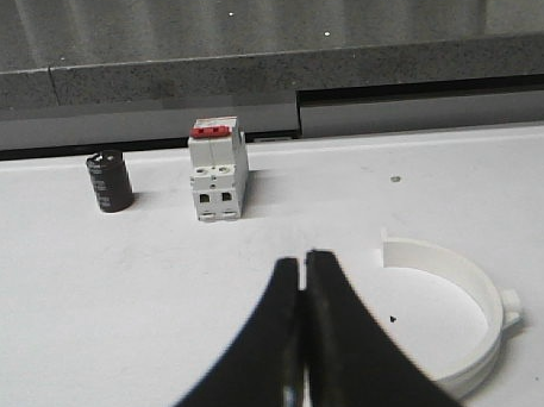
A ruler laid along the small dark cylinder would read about 2 in.
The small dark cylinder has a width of 1 in.
